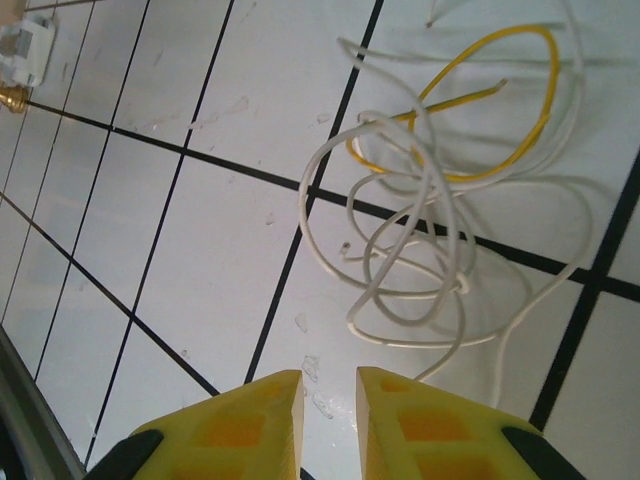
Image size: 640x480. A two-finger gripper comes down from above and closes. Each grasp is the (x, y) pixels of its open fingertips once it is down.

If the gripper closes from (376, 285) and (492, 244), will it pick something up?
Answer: No

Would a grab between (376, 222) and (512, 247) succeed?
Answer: Yes

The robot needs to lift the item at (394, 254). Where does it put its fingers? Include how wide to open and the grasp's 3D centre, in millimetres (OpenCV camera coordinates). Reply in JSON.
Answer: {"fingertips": [[378, 233], [499, 274]], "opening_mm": 41, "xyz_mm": [35, 2, 123]}

